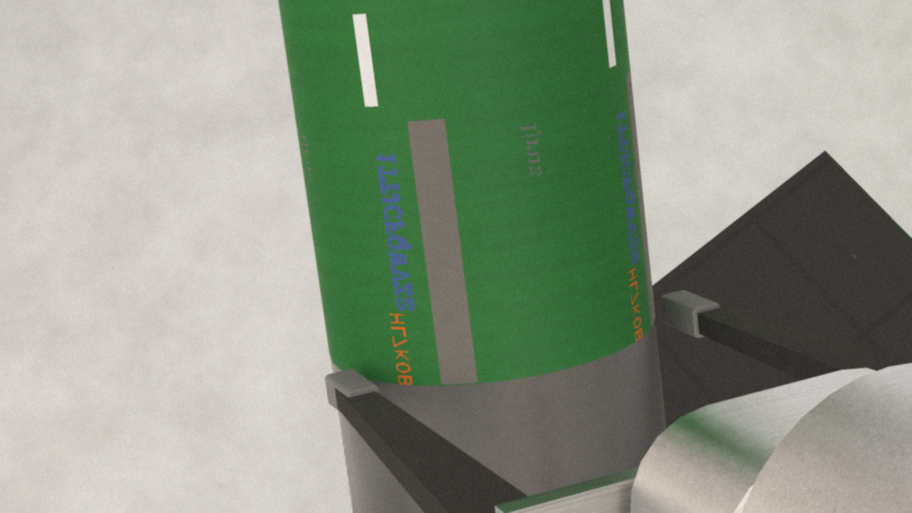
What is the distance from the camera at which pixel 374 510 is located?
1.602 ft

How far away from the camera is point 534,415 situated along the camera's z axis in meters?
0.463

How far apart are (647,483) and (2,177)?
3.923 feet

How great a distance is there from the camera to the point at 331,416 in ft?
4.592

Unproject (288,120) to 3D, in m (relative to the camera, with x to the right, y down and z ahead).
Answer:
(-0.134, -0.109, 1.494)

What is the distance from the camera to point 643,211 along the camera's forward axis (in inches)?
19.22

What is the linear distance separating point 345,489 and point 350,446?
2.939ft

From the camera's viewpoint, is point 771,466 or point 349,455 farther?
point 349,455

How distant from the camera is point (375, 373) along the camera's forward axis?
0.472 meters

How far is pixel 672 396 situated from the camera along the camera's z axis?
649 mm

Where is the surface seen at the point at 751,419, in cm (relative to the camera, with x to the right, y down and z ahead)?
(5.5, 3.0, 34.9)

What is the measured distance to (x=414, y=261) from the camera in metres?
0.456

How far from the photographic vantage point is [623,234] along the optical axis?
1.545 feet

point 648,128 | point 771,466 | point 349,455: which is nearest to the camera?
point 771,466

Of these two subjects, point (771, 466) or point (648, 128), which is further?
point (648, 128)

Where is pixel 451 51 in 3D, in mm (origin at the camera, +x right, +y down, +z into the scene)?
(-1, -48, 441)

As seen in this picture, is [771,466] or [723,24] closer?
[771,466]

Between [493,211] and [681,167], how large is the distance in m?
1.042

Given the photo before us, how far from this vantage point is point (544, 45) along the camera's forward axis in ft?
1.463

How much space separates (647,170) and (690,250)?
0.075 metres

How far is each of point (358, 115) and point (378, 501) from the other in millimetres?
104

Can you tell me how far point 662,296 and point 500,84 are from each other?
0.300 ft

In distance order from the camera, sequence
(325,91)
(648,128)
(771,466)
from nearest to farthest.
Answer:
(771,466), (325,91), (648,128)
